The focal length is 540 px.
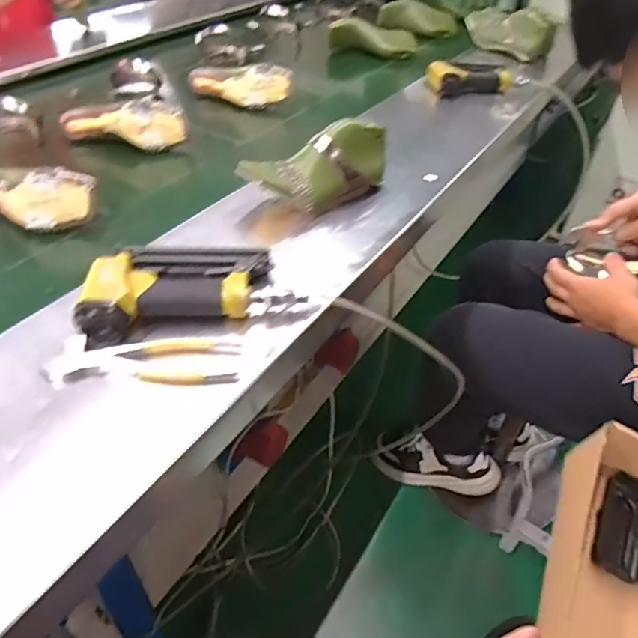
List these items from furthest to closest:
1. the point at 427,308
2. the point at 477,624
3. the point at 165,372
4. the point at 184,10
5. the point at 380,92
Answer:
the point at 184,10
the point at 380,92
the point at 427,308
the point at 477,624
the point at 165,372

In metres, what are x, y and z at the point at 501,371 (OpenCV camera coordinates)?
(0.286, 0.083, 0.844)

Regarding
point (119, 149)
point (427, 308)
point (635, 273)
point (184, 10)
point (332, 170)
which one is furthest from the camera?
point (184, 10)

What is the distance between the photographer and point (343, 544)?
44.66 inches

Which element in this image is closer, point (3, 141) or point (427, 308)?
point (3, 141)

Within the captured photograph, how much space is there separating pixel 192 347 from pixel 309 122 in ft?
4.413

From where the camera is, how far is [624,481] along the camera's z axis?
0.569 meters

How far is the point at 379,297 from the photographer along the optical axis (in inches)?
36.70

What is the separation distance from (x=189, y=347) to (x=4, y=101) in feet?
2.145

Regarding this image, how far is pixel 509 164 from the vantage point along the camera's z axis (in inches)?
78.71

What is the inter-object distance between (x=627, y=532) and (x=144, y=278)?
22.65 inches

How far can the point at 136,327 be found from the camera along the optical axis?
0.563 m

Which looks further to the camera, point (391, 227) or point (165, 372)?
point (391, 227)

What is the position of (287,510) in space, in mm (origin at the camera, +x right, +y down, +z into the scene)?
(-64, 384, 1080)

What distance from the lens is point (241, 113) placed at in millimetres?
1132

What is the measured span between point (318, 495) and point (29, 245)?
27.05 inches

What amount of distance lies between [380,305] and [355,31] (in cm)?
87.0

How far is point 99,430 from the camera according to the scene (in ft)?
1.565

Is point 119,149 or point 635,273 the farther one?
point 119,149

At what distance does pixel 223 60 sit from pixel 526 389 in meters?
1.081

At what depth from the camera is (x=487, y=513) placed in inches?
47.24

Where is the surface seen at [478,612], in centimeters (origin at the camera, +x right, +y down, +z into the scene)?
(32.9, 60.3, 110.9)

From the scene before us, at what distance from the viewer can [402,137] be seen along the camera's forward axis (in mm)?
1162
